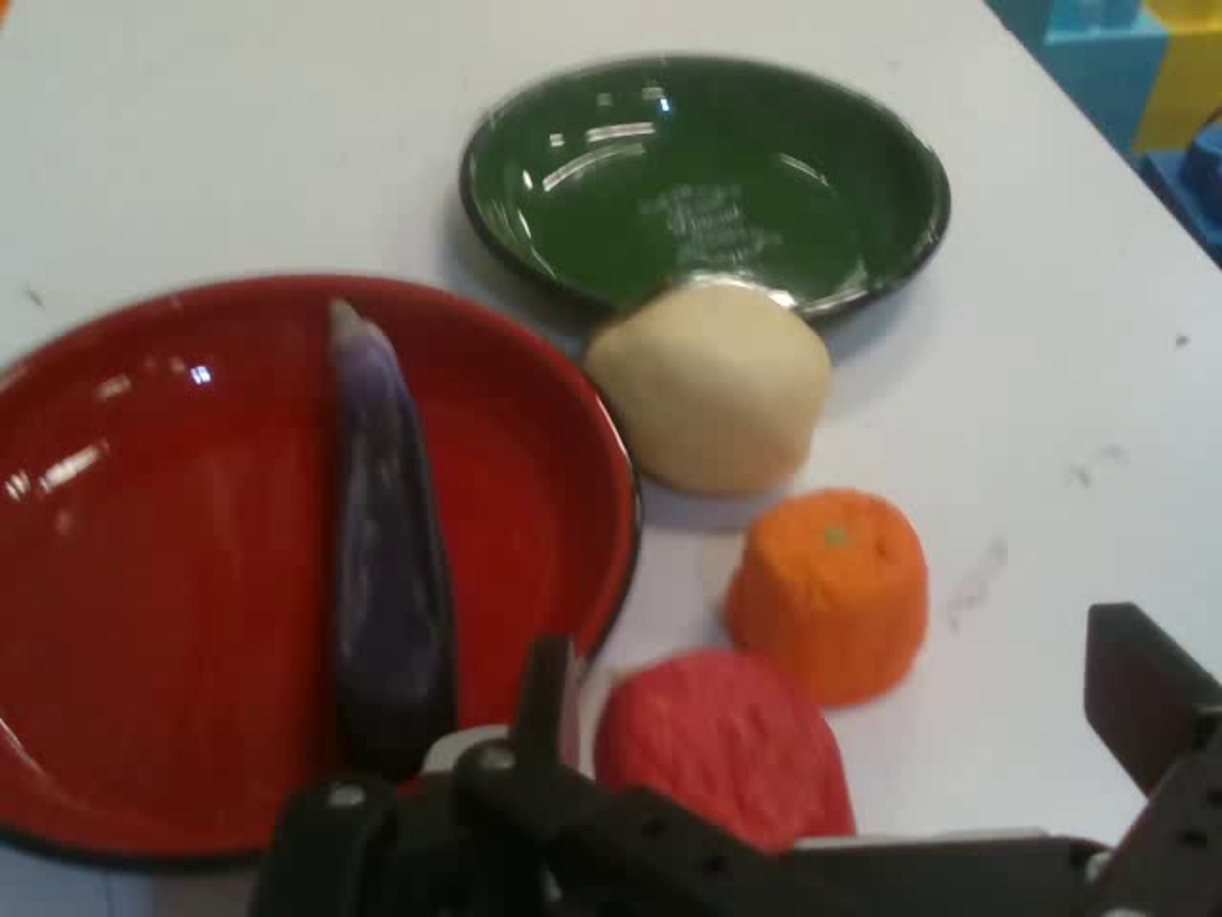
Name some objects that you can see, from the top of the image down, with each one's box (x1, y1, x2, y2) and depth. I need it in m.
1. yellow toy block: [1132, 0, 1222, 153], 1.333 m
2. blue toy block: [1035, 10, 1169, 153], 1.308 m
3. green oval plate: [460, 55, 951, 319], 0.572 m
4. blue toy block: [1140, 151, 1222, 267], 1.150 m
5. red plate: [0, 277, 640, 860], 0.431 m
6. beige toy potato: [584, 283, 831, 495], 0.394 m
7. purple eggplant: [330, 300, 456, 781], 0.346 m
8. orange toy fruit: [726, 489, 928, 705], 0.344 m

